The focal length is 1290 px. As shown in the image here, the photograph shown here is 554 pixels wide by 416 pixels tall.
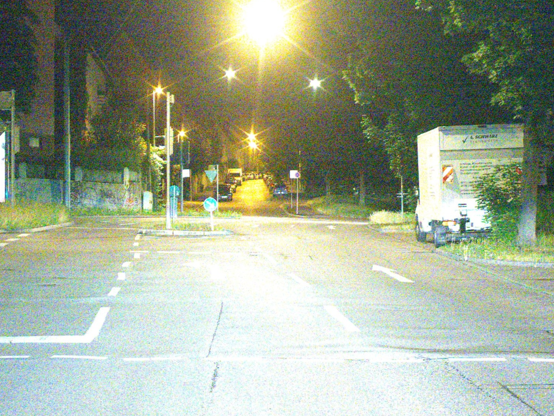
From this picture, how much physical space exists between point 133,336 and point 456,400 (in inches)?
186

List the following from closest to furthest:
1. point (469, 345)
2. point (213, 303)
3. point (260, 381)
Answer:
point (260, 381), point (469, 345), point (213, 303)

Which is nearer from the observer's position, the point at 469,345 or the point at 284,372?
the point at 284,372

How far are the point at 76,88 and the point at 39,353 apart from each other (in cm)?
5805

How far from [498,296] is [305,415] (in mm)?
10534

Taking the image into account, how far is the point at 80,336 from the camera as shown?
13.1 m

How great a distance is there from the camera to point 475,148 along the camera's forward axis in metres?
31.6

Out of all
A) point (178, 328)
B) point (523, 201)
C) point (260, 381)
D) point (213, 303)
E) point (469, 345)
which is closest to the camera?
point (260, 381)

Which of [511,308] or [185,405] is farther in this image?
[511,308]

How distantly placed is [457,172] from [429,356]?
65.8 feet

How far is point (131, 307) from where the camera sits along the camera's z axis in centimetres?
1626

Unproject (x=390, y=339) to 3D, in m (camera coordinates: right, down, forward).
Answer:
(1.15, 1.33, 13.15)

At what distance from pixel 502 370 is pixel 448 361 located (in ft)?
2.01

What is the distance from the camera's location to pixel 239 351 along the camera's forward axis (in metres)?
12.1

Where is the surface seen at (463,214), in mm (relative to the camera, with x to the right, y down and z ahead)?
(4562, 163, 31581)

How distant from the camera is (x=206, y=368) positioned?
10.9 metres

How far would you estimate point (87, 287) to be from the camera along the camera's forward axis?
62.9ft

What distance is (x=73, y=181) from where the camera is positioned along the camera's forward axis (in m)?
68.9

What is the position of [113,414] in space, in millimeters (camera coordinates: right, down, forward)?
(-1104, 1378, 8711)

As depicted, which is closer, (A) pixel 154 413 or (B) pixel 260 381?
(A) pixel 154 413

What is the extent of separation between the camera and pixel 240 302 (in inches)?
674

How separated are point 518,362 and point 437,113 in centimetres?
3146

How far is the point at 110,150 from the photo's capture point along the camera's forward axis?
72.3 m
